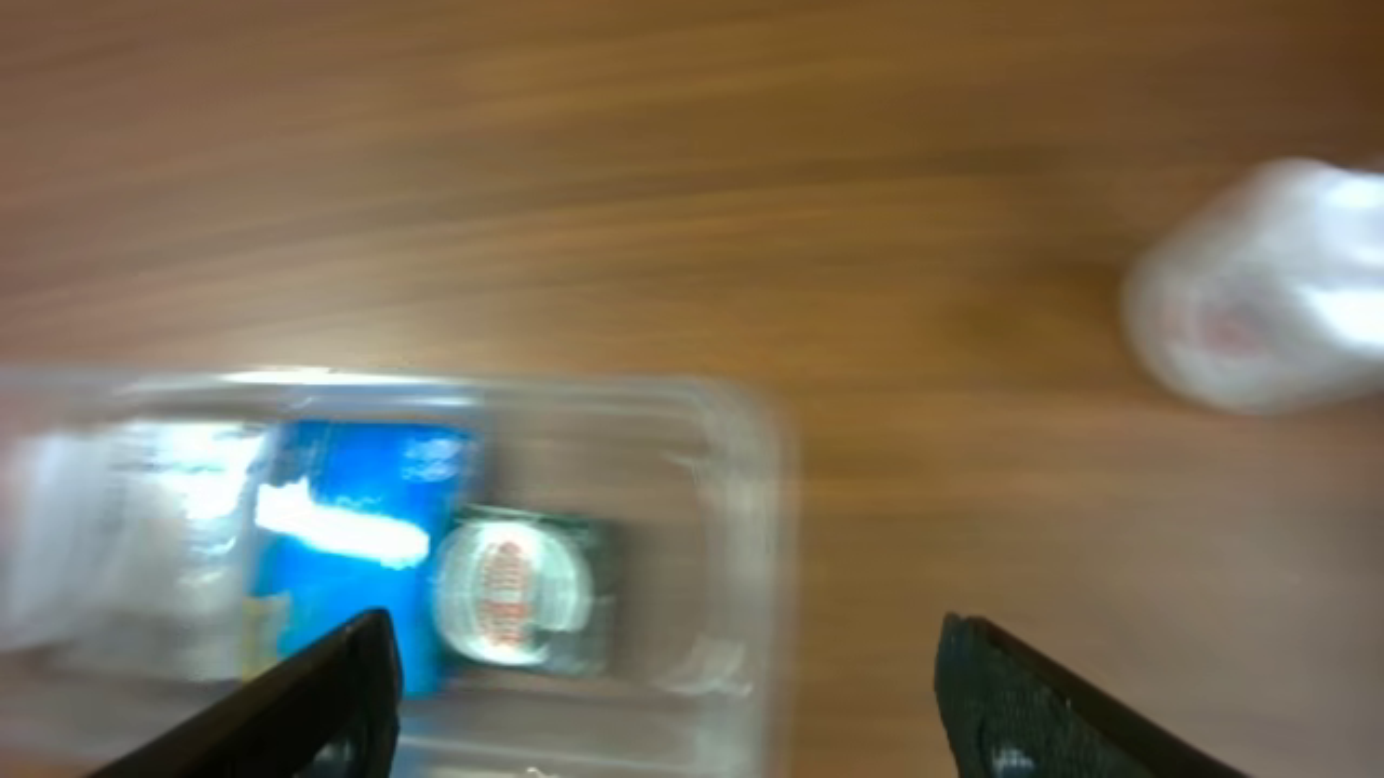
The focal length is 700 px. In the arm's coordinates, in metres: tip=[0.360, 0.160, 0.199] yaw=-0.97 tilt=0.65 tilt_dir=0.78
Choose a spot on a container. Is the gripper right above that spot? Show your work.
Container: at (645, 454)
Where the gripper would land: (753, 570)
Error right in the picture: about -0.049 m
Error up in the picture: about 0.051 m
Picture right, in the arm's axes = (cos(yaw), sin(yaw)) = (cos(-0.97), sin(-0.97)) = (0.565, -0.825)
Picture up, in the arm's axes = (-sin(yaw), cos(yaw)) = (0.825, 0.565)
Move = error right * picture right + error up * picture up = -0.049 * (0.565, -0.825) + 0.051 * (0.825, 0.565) = (0.014, 0.069) m
Goal = tip + move = (0.360, 0.160) + (0.014, 0.069) = (0.374, 0.229) m
Distance to move = sqrt(0.014^2 + 0.069^2) = 0.070 m
Lined up (within 0.02 m)? 0.070 >= 0.02, so no
